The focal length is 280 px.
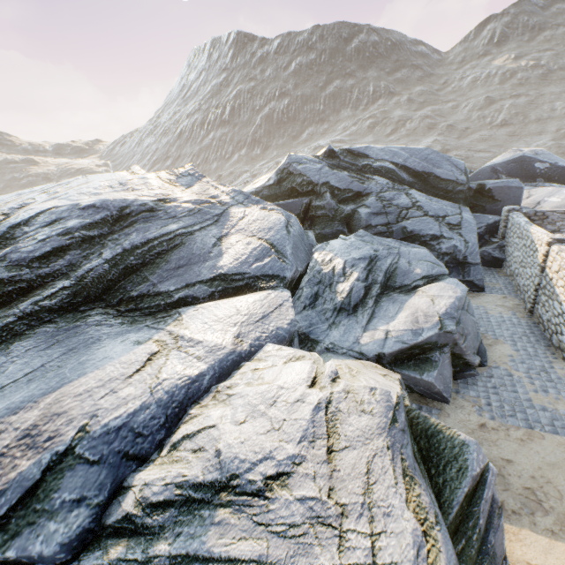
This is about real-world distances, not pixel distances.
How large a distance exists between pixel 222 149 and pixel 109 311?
7965 cm

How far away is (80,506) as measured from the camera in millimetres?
4188

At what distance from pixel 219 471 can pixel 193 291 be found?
5.69 meters

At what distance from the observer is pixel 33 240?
8.55 m

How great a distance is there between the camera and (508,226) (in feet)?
50.0

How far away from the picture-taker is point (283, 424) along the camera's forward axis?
14.0 ft

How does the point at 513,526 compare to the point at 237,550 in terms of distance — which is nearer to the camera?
the point at 237,550

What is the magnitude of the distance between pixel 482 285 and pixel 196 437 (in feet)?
47.7

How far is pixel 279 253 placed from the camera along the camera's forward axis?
9.90 meters

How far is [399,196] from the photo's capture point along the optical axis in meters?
15.8

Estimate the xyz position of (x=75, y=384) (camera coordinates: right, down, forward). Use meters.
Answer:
(-4.19, 2.07, 5.72)

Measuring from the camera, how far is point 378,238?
12.6 metres

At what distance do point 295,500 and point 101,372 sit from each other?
15.7 ft

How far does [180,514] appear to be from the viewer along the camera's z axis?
3.83 metres

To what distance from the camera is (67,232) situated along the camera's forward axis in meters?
9.06

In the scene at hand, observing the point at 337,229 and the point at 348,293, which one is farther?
the point at 337,229

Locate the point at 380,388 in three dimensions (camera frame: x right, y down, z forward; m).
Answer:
(1.49, 1.61, 4.27)

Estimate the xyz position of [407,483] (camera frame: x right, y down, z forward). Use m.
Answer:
(1.49, 2.39, 3.37)

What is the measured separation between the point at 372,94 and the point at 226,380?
3445 inches

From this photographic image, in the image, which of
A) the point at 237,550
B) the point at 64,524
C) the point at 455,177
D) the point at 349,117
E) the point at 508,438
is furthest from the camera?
the point at 349,117

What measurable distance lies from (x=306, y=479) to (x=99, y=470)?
3.44m

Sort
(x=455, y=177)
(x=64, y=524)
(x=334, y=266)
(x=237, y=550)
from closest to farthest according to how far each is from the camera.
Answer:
1. (x=237, y=550)
2. (x=64, y=524)
3. (x=334, y=266)
4. (x=455, y=177)

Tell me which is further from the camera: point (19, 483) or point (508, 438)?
point (508, 438)
